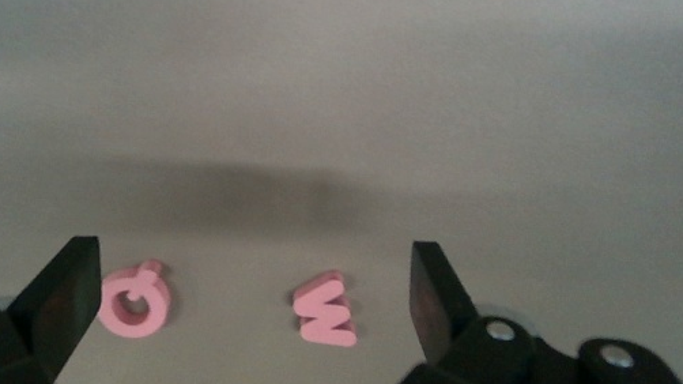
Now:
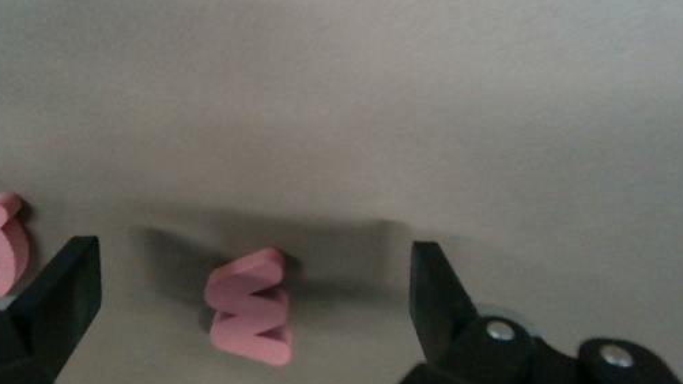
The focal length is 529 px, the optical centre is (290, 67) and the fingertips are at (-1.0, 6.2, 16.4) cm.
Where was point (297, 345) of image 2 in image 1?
[360, 331]
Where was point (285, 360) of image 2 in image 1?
[353, 342]
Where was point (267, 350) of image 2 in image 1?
[340, 337]
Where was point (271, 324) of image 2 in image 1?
[340, 321]
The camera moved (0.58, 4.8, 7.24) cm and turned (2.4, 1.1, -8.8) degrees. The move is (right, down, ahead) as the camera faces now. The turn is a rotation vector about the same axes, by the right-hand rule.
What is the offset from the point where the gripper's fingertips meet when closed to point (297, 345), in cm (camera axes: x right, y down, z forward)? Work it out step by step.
In image 1: (360, 331)
Lens distortion: small, but the shift is too small to rely on once the turn is undone
Estimated depth ≈ 16.6 cm
Right of the camera = (x - centre x) · depth / focal length = (297 - 290) · 16.6 / 529 = 0.2 cm
Down from the camera = (y - centre y) · depth / focal length = (345 - 67) · 16.6 / 529 = 8.7 cm
From the fingertips = (right, down, depth) - fingertips = (0.2, 8.7, 16.6) - (-1.0, 6.2, 16.4) = (1.2, 2.5, 0.2) cm
Between the fingers? no
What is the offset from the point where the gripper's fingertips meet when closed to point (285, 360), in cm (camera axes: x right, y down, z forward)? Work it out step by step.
In image 1: (353, 342)
Lens distortion: small, but the shift is too small to rely on once the turn is undone
Estimated depth ≈ 15.9 cm
Right of the camera = (x - centre x) · depth / focal length = (285 - 290) · 15.9 / 529 = -0.2 cm
Down from the camera = (y - centre y) · depth / focal length = (360 - 67) · 15.9 / 529 = 8.8 cm
From the fingertips = (right, down, depth) - fingertips = (-0.2, 8.8, 15.9) - (-1.0, 6.2, 16.4) = (0.8, 2.6, -0.5) cm
Between the fingers? no
